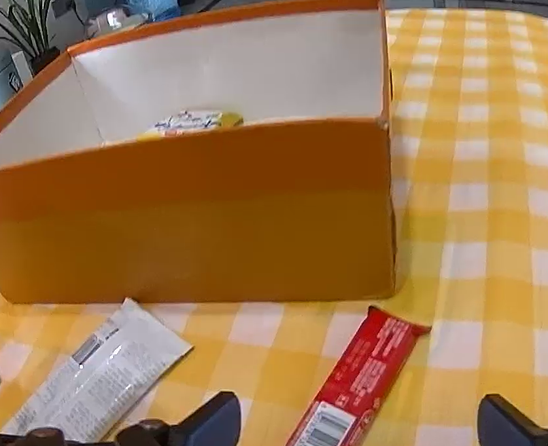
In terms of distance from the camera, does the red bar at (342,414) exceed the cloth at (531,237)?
no

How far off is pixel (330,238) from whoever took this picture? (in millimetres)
About 242 mm.

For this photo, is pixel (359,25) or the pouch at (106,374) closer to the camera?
The pouch at (106,374), by the look of it.

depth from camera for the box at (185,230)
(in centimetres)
The box at (185,230) sits about 25.4 cm away.

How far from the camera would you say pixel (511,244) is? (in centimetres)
About 27.5 cm from the camera.

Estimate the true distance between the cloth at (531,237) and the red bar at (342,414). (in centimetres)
About 16.8 cm.

